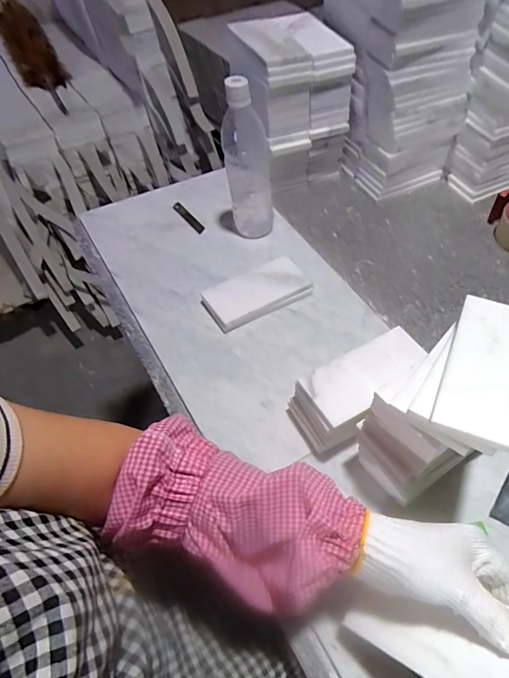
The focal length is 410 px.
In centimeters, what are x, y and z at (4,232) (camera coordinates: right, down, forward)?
(-91.3, -35.5, 181.9)

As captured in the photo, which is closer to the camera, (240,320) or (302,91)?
(240,320)

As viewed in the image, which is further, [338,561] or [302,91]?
[302,91]

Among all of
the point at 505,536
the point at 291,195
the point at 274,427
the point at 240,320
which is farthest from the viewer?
the point at 291,195

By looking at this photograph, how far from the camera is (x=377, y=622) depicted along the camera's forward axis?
11.27 inches

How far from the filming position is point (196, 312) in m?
0.651

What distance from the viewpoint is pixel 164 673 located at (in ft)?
1.108

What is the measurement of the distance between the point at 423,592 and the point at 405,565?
2.2cm

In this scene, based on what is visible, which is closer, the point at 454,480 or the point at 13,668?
the point at 13,668

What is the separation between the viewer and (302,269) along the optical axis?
26.81 inches

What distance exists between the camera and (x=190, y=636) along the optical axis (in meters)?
0.382

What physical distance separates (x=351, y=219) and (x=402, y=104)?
0.186 metres

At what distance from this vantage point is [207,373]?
57.5cm

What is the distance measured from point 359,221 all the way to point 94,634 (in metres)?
0.739

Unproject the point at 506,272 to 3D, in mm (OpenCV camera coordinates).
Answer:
(420, -106, 655)

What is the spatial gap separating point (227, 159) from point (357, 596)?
645 millimetres

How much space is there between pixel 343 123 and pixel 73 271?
1.192m

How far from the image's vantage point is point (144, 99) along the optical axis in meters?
1.723

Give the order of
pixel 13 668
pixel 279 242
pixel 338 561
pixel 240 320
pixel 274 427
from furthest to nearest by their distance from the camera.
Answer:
1. pixel 279 242
2. pixel 240 320
3. pixel 274 427
4. pixel 338 561
5. pixel 13 668

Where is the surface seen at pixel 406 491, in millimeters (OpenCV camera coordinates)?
(163, 164, 392)

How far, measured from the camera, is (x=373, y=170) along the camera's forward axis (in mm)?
821

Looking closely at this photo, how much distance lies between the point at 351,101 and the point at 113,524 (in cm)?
79.4

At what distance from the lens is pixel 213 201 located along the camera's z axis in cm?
83.7
